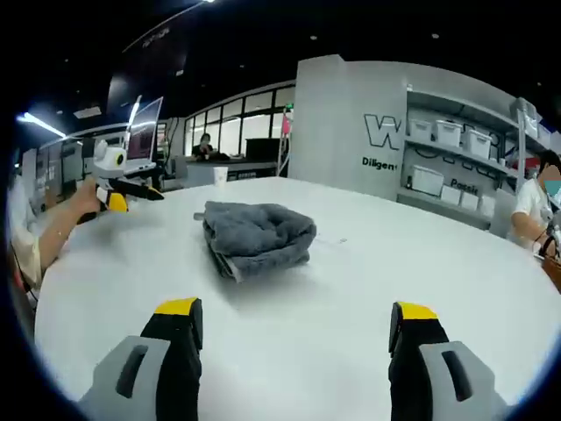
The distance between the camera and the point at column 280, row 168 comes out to 2850 mm.
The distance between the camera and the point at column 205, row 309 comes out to 177 mm.
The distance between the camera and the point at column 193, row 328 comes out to 72 mm.
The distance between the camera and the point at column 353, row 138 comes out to 2384 mm.
